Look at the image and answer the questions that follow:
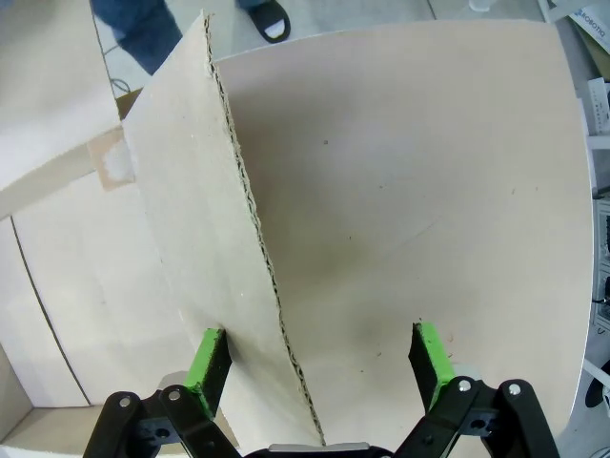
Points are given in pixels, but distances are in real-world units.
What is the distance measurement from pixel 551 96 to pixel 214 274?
0.370 meters

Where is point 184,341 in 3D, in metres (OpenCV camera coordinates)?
(-0.119, 0.100, 0.312)

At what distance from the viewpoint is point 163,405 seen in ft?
0.306

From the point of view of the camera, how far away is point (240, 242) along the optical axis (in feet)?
0.374

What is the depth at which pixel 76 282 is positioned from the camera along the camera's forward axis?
0.298 metres

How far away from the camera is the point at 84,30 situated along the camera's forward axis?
0.152 meters

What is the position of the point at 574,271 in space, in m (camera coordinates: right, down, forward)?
(0.317, 0.038, 0.318)

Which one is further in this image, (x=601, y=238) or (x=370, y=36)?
(x=601, y=238)

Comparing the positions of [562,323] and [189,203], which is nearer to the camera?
[189,203]

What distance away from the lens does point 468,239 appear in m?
0.305

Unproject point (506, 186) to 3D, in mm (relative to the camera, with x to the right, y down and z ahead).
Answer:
(197, -51, 296)

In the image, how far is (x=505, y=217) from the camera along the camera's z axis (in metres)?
0.302

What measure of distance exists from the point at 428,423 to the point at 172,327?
0.929 feet

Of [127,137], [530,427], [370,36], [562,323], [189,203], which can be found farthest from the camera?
[562,323]

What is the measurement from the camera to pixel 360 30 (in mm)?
264

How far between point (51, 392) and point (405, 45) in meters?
0.562

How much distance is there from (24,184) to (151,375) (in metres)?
0.227

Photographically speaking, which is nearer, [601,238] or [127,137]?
[127,137]

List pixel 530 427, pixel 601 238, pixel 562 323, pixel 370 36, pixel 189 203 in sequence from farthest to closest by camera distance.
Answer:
1. pixel 601 238
2. pixel 562 323
3. pixel 370 36
4. pixel 189 203
5. pixel 530 427

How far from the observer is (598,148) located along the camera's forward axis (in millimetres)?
1012

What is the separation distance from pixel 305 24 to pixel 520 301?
110.6cm

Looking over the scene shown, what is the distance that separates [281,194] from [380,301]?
0.439ft

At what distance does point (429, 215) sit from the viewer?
29.9 centimetres
